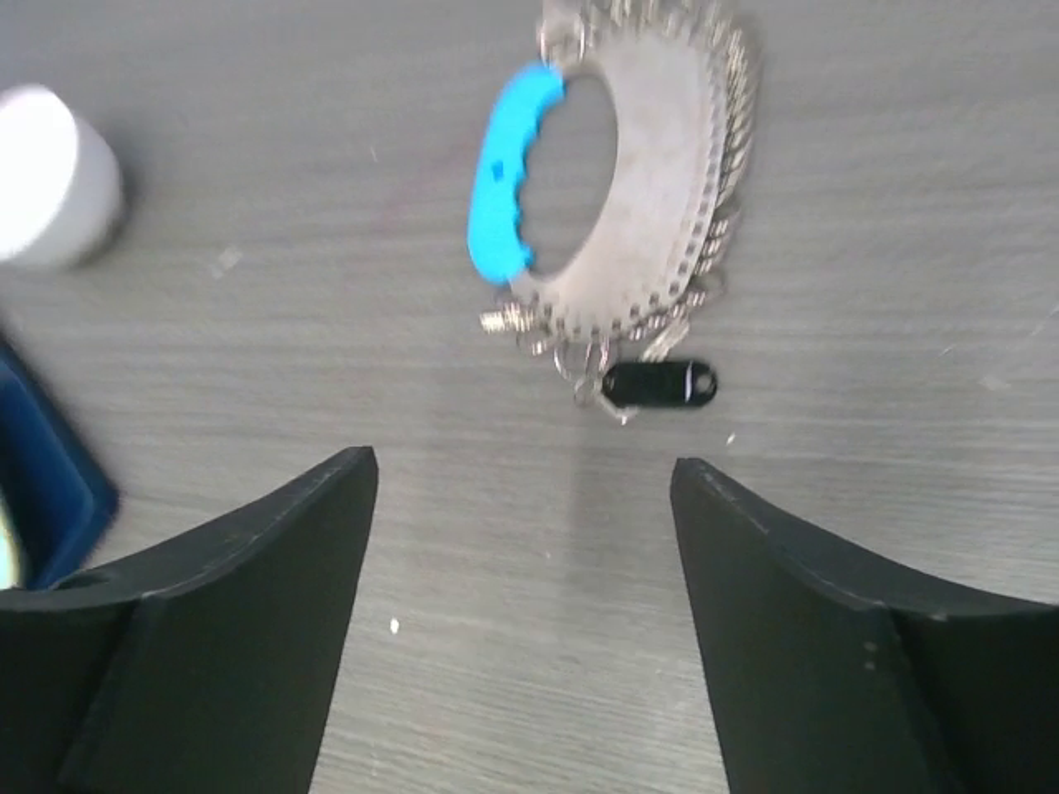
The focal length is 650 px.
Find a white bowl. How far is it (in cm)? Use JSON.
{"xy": [57, 149], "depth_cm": 41.6}
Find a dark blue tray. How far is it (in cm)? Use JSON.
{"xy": [60, 497], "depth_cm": 38.8}
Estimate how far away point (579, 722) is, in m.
0.260
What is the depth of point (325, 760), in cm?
29.5
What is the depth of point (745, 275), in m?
0.276
